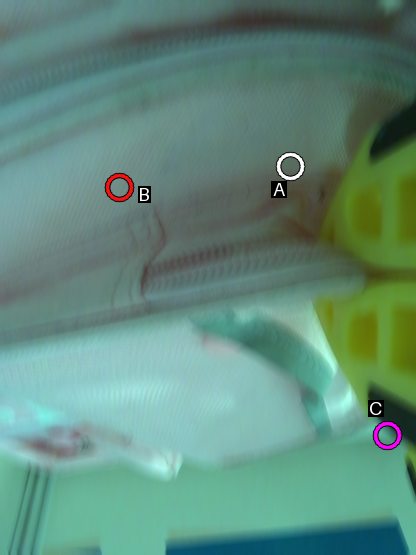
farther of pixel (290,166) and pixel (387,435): pixel (387,435)
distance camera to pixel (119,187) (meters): 0.089
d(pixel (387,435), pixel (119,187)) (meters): 0.769
